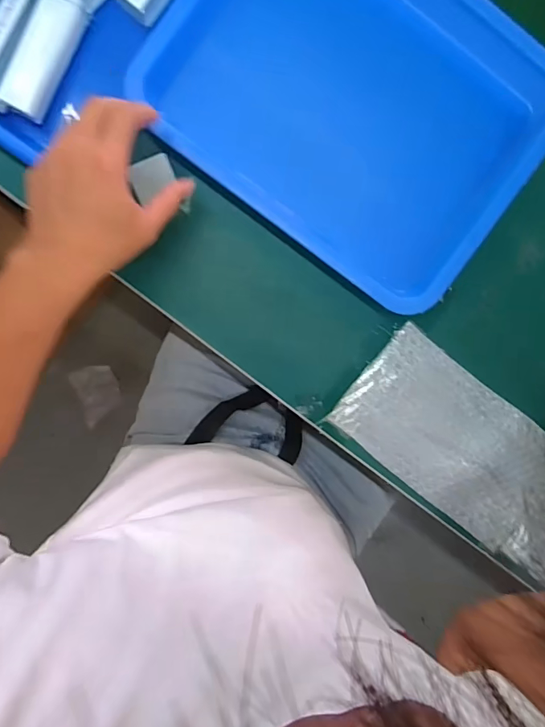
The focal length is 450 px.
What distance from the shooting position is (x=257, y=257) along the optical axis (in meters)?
0.461

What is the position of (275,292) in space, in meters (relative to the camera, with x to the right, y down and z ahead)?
(0.003, -0.073, 0.470)

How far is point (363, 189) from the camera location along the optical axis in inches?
18.20

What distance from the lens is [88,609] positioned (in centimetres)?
21.7

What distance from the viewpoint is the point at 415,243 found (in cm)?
42.9

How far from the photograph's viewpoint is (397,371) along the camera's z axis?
1.436 ft

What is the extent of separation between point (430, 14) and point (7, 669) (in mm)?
550

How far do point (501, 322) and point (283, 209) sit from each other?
10.69 inches

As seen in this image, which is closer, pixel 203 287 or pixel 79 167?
pixel 79 167

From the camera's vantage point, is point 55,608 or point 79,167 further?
point 79,167

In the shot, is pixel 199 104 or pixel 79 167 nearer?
pixel 79 167

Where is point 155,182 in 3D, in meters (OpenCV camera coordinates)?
(-0.103, -0.161, 0.410)

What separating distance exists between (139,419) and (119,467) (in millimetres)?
161

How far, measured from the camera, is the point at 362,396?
0.441m

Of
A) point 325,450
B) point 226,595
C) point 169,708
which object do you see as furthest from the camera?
point 325,450

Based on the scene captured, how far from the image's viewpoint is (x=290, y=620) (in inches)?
10.87

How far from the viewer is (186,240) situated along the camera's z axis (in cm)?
46.4

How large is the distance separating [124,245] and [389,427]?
0.286 m

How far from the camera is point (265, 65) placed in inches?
17.04

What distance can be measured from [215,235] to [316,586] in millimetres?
331

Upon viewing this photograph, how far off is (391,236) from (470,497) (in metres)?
0.268

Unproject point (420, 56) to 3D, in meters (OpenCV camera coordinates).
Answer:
(0.139, -0.289, 0.426)

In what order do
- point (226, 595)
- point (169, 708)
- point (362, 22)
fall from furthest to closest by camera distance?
1. point (362, 22)
2. point (226, 595)
3. point (169, 708)
